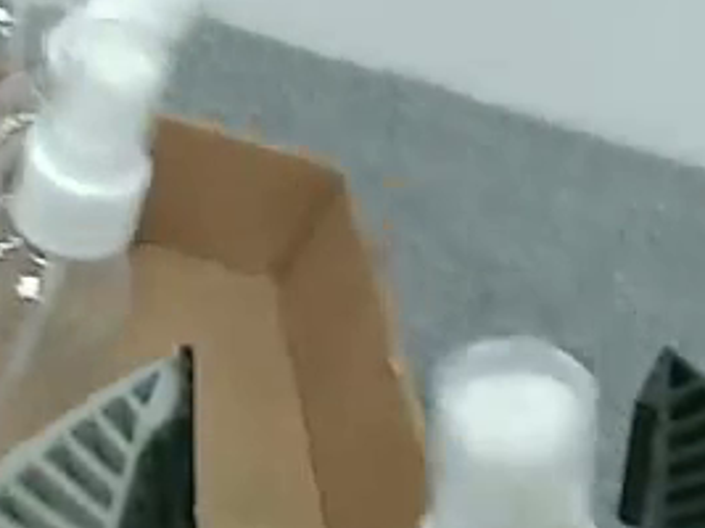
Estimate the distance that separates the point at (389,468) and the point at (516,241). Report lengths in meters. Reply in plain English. I get 0.235 m.
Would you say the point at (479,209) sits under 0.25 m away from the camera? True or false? False
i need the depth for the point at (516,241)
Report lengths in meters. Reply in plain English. Roughly 0.597 m.
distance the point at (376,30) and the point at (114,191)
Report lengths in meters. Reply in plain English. Looks like 0.418 m.
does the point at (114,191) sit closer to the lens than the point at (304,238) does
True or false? True
